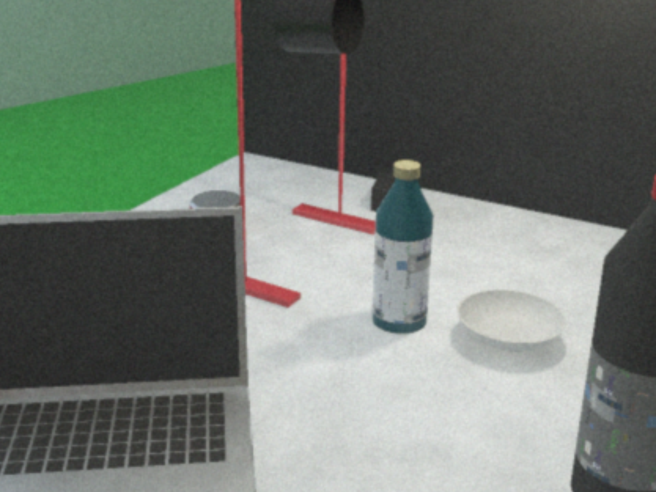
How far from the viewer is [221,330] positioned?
951mm

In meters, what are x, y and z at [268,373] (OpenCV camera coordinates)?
(-0.068, 0.144, 0.997)

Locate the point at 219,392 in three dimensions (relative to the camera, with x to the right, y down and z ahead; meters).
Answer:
(-0.116, 0.156, 0.942)

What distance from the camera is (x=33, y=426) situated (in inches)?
34.68

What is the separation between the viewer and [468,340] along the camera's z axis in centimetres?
106.9

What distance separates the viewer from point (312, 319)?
3.628 ft

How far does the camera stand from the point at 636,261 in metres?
0.705

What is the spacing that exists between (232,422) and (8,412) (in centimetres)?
23.1

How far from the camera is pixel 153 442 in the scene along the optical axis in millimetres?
863

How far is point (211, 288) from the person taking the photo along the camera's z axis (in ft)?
3.118

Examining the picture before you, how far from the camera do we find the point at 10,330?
0.925m

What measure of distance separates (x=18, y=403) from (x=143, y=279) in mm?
182

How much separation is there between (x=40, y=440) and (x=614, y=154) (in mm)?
916

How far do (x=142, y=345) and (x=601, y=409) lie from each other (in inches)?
18.45

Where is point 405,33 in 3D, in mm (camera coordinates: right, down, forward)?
(126, -347, 1419)

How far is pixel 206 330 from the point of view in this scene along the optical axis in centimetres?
94.9
